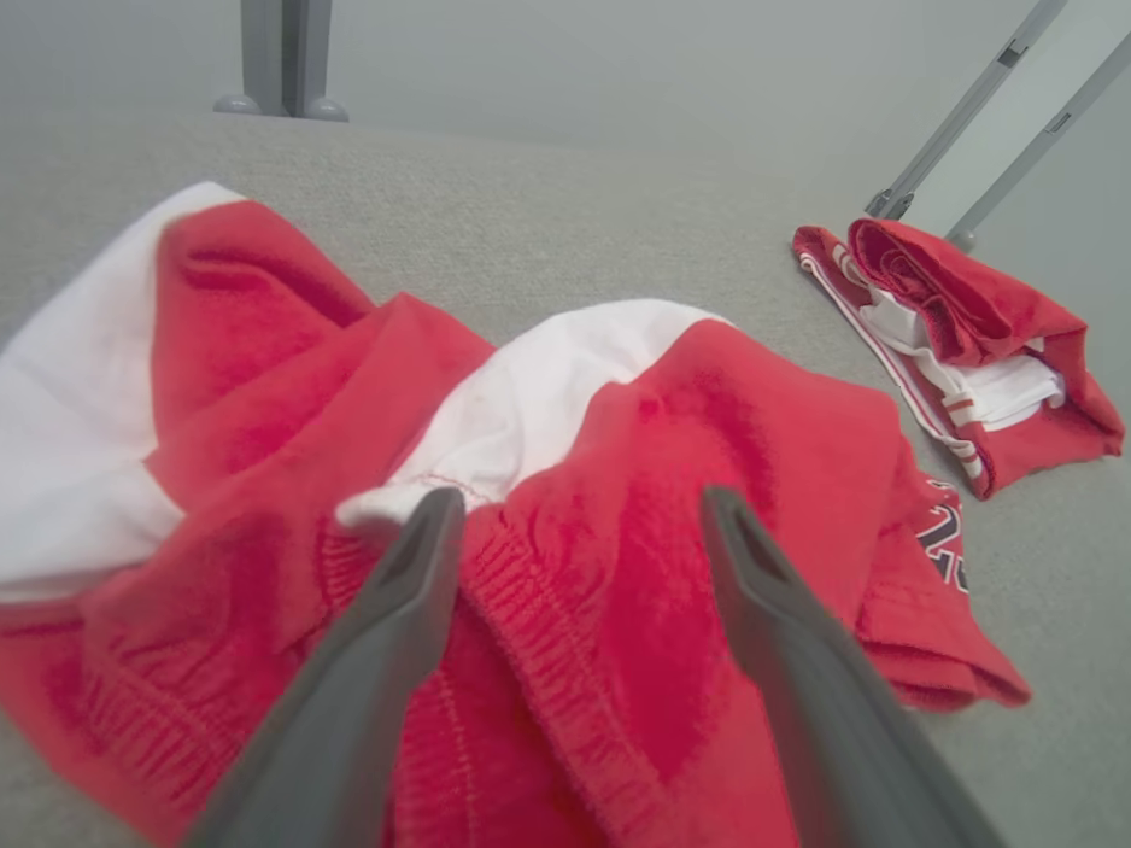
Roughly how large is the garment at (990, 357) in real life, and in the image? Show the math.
True size: about 17.4 cm
Opposite edges: (889, 221), (1067, 462)
Apparent size = sqrt((1067 - 889)^2 + (462 - 221)^2) = 300 px
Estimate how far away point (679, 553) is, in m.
0.128
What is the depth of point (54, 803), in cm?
10.3
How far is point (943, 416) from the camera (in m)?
0.296
